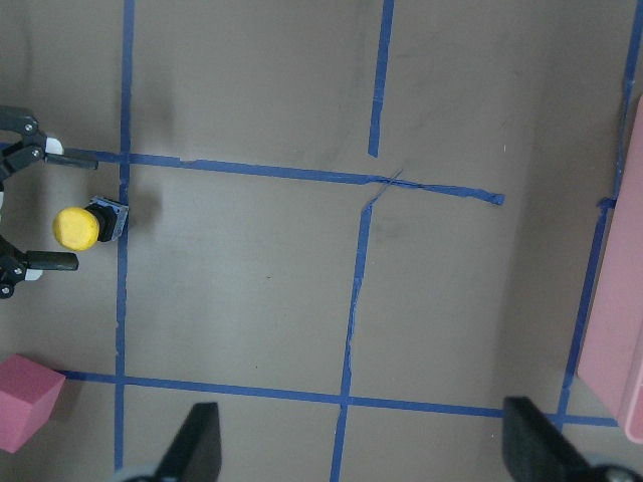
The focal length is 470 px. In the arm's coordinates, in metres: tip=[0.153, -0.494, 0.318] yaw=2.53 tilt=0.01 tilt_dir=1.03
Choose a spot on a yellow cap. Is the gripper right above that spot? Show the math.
Yellow cap: at (76, 228)
Where the gripper would land: (337, 263)
Error right in the picture ≈ -0.221 m
Error up in the picture ≈ 0.047 m
Picture right, in the arm's axes = (cos(yaw), sin(yaw)) = (cos(2.53), sin(2.53)) = (-0.819, 0.574)
Picture up, in the arm's axes = (-sin(yaw), cos(yaw)) = (-0.574, -0.819)
Move = error right × picture right + error up × picture up = -0.221 × (-0.819, 0.574) + 0.047 × (-0.574, -0.819) = (0.154, -0.165) m
Target = tip + move = (0.153, -0.494) + (0.154, -0.165) = (0.307, -0.659) m
Distance to move = √(0.154² + (-0.165)²) = 0.226 m
Lined up (within 0.02 m)? 0.226 ≥ 0.02, so no
